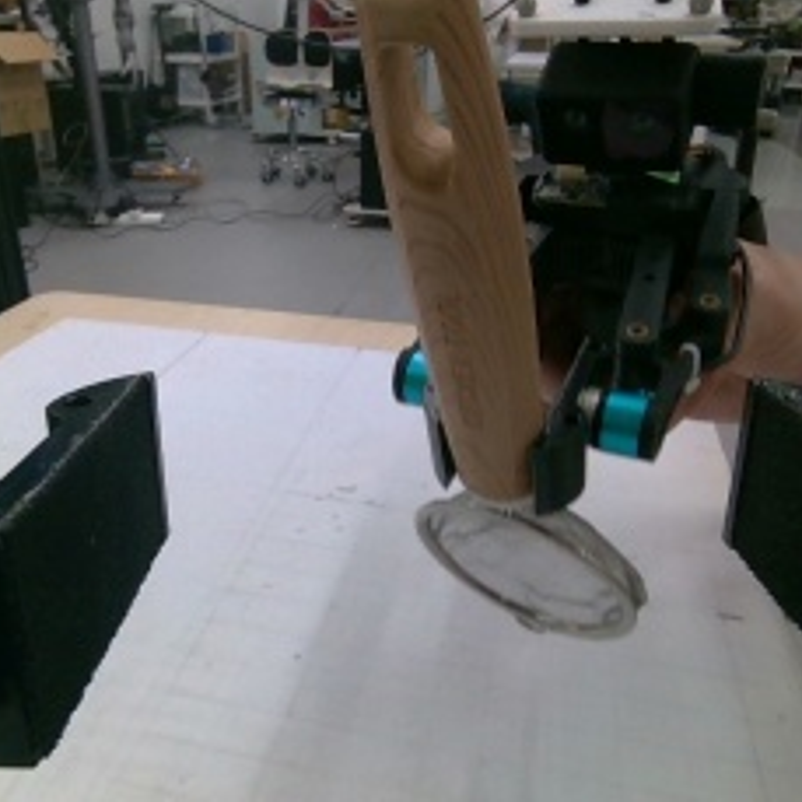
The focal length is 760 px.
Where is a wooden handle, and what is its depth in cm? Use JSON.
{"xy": [446, 162], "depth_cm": 12.7}
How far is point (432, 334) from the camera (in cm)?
15.2
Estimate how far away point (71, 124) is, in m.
3.440
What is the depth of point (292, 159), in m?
4.125
